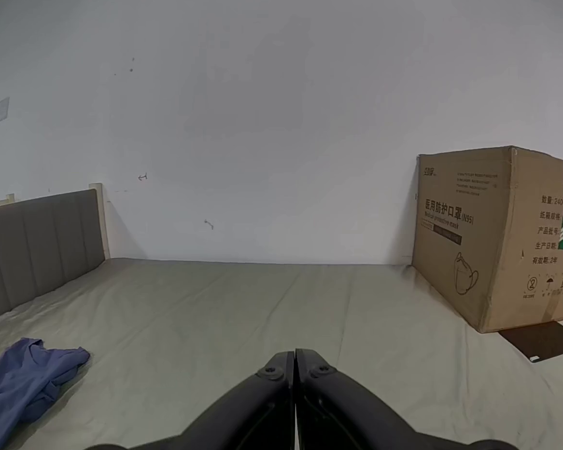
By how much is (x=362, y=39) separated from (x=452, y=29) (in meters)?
0.47

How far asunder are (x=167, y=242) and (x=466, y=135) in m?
1.48

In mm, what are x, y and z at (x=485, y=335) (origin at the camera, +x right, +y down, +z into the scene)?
(539, 292, 554)

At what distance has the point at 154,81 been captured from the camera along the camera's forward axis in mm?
1103

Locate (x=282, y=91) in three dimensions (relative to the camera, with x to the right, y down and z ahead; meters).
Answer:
(-0.003, -0.563, 1.071)

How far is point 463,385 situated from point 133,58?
173.4cm

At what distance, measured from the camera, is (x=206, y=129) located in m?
1.13

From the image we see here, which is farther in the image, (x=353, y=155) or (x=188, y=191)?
(x=188, y=191)

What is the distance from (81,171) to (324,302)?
4.497ft

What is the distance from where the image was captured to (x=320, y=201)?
3.767 feet

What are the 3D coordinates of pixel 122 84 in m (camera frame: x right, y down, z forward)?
(-0.796, -0.701, 1.112)

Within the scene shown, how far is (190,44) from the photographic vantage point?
1.05 meters

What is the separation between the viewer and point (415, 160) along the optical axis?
1.07 m

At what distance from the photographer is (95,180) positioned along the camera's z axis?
1.21 m

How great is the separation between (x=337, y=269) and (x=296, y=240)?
0.713 ft

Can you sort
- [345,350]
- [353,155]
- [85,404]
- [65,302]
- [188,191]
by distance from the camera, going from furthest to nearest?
[188,191], [353,155], [65,302], [345,350], [85,404]

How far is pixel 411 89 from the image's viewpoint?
3.314 feet

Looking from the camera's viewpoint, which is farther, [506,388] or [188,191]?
[188,191]

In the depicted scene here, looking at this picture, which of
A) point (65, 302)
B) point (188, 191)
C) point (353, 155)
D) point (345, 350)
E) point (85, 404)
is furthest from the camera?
point (188, 191)

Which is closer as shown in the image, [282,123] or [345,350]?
[345,350]

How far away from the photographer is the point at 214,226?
1208 millimetres

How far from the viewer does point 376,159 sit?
1.09 meters

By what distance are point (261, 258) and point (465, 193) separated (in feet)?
2.81
